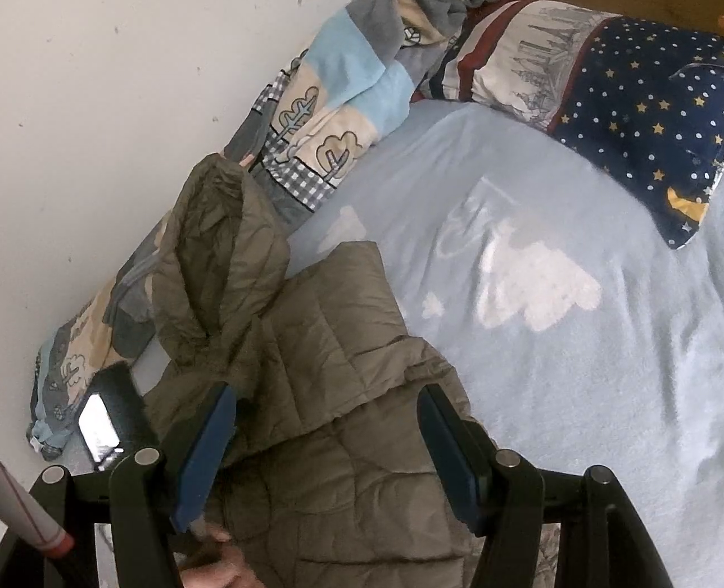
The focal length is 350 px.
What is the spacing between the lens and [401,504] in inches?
8.75

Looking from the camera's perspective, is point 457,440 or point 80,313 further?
point 80,313

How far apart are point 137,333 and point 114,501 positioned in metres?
0.781

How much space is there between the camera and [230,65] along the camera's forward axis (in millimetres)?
785

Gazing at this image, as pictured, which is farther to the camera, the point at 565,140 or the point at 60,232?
the point at 60,232

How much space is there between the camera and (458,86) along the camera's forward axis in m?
0.553

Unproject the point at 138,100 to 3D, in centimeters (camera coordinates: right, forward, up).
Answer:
(-63.1, 73.2, 57.3)

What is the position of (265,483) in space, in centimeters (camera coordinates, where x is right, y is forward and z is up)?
(-9.1, 29.5, -18.9)

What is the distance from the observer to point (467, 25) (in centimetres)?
53.7

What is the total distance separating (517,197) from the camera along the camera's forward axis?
0.379 meters

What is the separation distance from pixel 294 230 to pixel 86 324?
2.344ft

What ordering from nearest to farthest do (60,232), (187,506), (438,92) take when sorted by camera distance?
1. (187,506)
2. (438,92)
3. (60,232)

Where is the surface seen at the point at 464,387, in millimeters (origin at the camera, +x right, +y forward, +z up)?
(93, 293, -83)

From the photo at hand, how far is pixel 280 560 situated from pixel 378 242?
403mm

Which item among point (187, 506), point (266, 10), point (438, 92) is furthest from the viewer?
point (266, 10)

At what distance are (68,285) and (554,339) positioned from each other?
4.750 feet

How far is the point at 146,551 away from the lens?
40mm

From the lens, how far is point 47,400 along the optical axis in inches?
26.55

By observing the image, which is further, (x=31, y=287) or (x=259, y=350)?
(x=31, y=287)

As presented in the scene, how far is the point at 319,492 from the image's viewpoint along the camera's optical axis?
260 millimetres

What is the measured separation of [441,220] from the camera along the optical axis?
1.401ft

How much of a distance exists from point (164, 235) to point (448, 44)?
0.632 m

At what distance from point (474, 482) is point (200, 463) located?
0.069 metres
